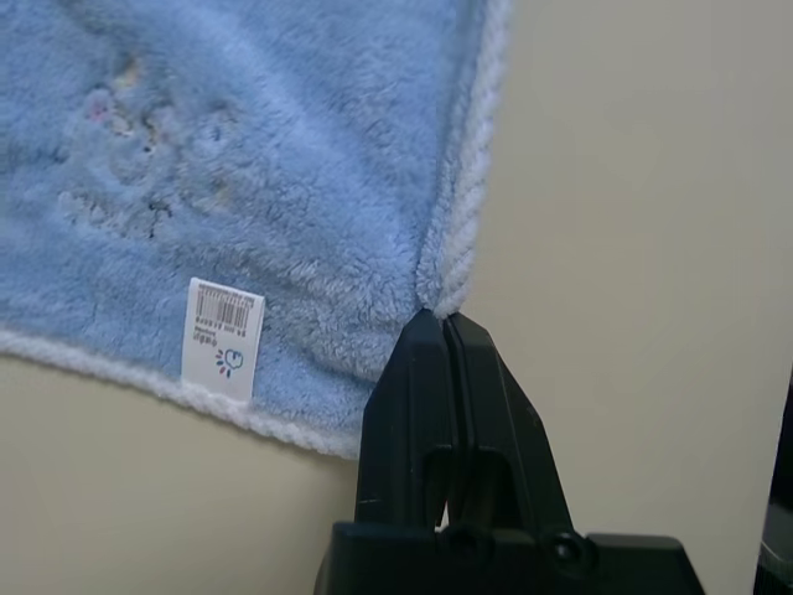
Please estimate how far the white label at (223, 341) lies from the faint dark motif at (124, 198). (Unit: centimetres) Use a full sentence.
Going straight from the white label at (223, 341) to the faint dark motif at (124, 198) covers 4.7 centimetres.
